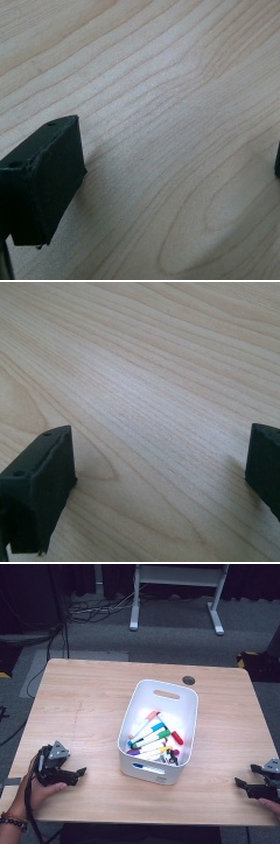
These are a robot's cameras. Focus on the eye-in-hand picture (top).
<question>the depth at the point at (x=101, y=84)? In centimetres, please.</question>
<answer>12.4 centimetres.</answer>
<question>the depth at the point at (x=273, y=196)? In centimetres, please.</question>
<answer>9.7 centimetres.</answer>
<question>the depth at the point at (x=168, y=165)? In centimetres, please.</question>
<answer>10.6 centimetres.</answer>
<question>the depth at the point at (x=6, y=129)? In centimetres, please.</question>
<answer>11.7 centimetres.</answer>
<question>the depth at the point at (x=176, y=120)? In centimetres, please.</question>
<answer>11.4 centimetres.</answer>
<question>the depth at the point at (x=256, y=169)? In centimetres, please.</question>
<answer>10.2 centimetres.</answer>
